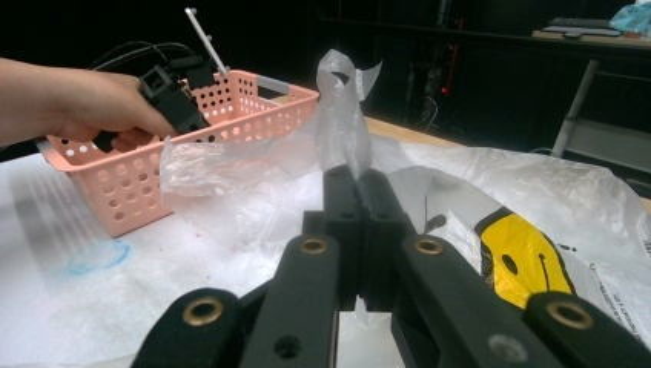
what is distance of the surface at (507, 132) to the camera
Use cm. 173.5 cm
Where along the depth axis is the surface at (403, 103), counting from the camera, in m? 1.801 m
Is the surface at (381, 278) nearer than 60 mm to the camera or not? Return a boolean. False
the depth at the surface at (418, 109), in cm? 196.6 cm
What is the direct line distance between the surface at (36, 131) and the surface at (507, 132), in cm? 189.3 cm
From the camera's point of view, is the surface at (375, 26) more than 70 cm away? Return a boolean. True
